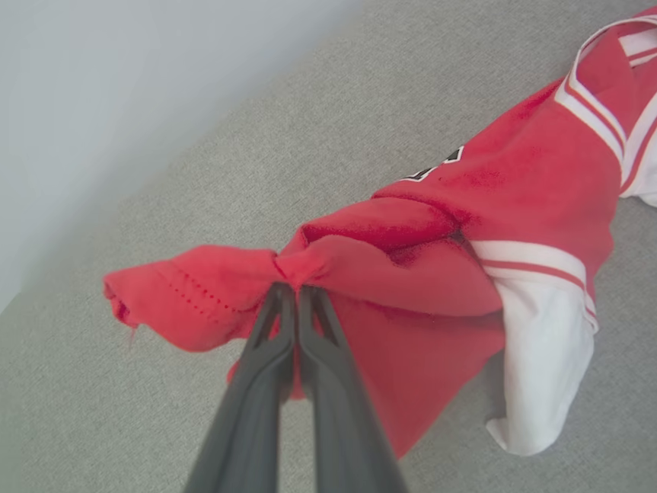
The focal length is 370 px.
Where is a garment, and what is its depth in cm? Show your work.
Position in the image: (456, 261)
Opposite edges: (440, 164), (565, 417)
Size in pixels = sqrt((565 - 440)^2 + (417 - 164)^2) = 282 px
Actual size: about 15.2 cm
Distance = focal length * actual size / size in pixels = 370 * 15.2 / 282 = 19.9 cm
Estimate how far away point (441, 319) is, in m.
0.17
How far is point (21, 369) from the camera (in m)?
0.37
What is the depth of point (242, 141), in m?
0.36
